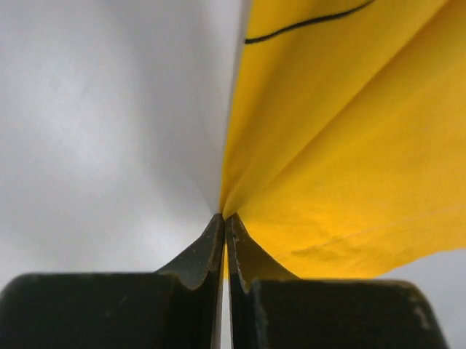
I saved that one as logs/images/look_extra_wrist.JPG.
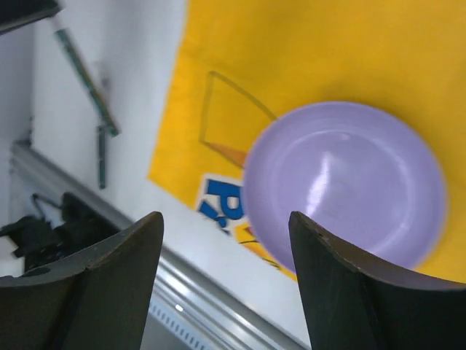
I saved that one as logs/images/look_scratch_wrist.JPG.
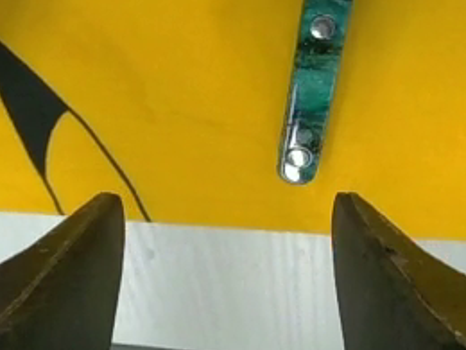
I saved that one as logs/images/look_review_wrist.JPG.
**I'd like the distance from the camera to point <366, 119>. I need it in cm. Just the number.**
20.2

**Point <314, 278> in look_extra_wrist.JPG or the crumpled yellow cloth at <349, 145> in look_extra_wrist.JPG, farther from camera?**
point <314, 278> in look_extra_wrist.JPG

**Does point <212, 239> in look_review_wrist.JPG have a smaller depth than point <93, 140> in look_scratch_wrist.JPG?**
Yes.

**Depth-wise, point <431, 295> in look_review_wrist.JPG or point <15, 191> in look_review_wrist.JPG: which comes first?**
point <431, 295> in look_review_wrist.JPG

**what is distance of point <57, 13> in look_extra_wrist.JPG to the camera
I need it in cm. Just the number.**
8.8

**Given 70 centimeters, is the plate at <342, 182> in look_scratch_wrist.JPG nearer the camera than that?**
Yes.

